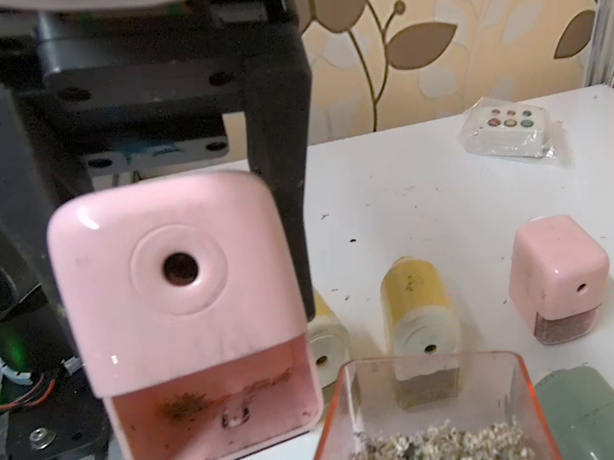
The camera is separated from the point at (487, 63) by 74.4 centimeters.
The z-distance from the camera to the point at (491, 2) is 69.8 centimeters.
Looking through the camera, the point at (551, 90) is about 79.0 centimeters away.
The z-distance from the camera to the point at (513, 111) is 61.8 centimeters.
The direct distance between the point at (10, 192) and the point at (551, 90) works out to 83.4 centimeters.
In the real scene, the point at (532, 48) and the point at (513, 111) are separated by 19.8 centimeters, point to point.
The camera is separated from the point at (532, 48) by 74.6 centimeters.
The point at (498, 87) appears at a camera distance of 76.8 centimeters.
